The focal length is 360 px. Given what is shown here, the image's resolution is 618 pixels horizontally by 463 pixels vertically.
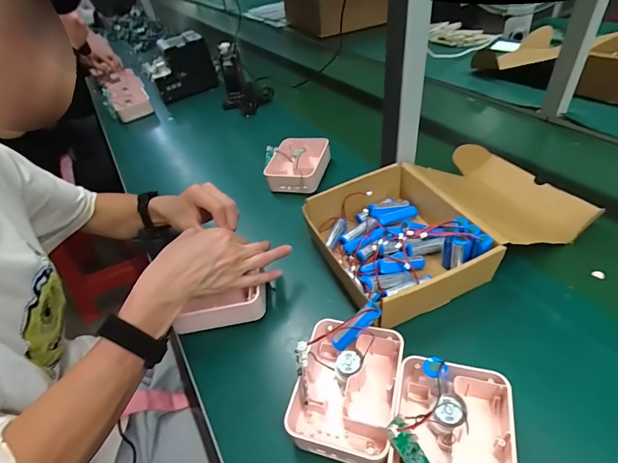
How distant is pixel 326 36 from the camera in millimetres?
1400

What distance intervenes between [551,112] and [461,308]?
56.8 cm

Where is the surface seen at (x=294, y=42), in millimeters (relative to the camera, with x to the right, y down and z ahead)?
(-60, -801, 1532)

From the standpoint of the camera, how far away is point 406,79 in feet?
1.627

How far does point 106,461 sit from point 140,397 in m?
0.095

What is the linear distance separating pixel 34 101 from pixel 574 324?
70.4 cm

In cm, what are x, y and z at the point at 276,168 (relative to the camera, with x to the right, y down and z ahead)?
(-6.3, -12.1, 69.5)

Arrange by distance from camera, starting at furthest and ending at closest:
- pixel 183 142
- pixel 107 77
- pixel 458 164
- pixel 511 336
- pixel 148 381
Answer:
pixel 107 77, pixel 183 142, pixel 458 164, pixel 148 381, pixel 511 336

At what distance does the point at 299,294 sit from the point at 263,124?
0.663m

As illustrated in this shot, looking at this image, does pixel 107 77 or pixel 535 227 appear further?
pixel 107 77

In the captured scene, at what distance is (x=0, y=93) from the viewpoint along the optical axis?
36.4 centimetres

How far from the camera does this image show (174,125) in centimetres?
104.8

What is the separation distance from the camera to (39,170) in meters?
0.570

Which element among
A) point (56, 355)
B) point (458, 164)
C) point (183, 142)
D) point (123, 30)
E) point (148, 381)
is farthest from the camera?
point (123, 30)

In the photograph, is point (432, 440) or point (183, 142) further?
point (183, 142)

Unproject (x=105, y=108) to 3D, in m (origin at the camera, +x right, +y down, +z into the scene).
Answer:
(-0.602, -0.364, 1.068)

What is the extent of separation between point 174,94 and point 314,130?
0.434 metres

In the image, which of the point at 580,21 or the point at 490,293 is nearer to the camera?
the point at 490,293

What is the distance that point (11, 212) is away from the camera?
17.67 inches

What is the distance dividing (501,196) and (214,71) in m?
0.911

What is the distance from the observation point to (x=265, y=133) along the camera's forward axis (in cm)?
106.1

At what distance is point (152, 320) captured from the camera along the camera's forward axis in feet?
1.256

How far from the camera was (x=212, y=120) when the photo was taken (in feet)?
3.378
